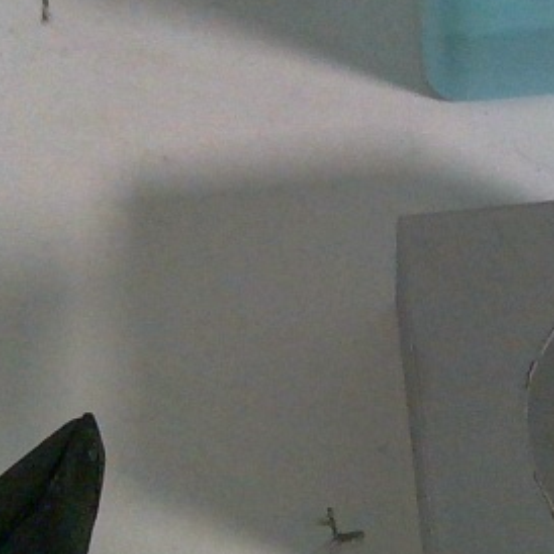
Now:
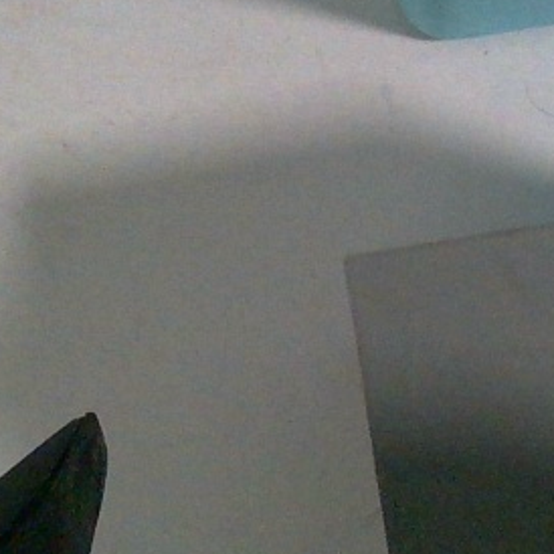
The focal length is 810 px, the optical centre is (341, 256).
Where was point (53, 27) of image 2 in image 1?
[161, 71]
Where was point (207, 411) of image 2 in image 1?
[263, 363]
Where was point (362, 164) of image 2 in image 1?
[390, 188]
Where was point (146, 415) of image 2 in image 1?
[216, 363]
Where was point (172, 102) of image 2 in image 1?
[249, 133]
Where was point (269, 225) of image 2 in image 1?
[318, 228]
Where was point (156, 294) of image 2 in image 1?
[229, 273]
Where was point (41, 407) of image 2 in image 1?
[135, 353]
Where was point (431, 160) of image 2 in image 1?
[442, 188]
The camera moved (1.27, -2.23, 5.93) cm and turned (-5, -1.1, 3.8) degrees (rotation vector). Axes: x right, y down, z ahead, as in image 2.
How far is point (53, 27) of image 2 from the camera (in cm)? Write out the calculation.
Match in image 1: (161, 71)
Lens distortion: small
Without the rotation = (161, 71) rotated by (5, 1.1, -3.8) degrees = (159, 8)
Disparity in x = 159 - 53 = 106 px
Pixels from centre = 159 - 341 = -182 px
Depth = (focal length * move right - pixels from centre * move ahead) / disparity = (810 * 1.27 - (-182) * 5.93) / 106 = (1028.7 - (-1079.26)) / 106 = 2107.96 / 106 = 19.9 cm
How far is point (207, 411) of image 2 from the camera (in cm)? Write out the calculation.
Match in image 1: (263, 363)
Lens distortion: small
Without the rotation = (263, 363) rotated by (5, 1.1, -3.8) degrees = (284, 296)
Disparity in y = 296 - 411 = -115 px
Pixels from centre = 296 - 256 = 40 px
Depth = (focal length * move down - pixels from centre * move ahead) / disparity = (810 * (-2.23) - 40 * 5.93) / (-115) = (-1806.3 - 237.2) / (-115) = -2043.5 / (-115) = 17.8 cm
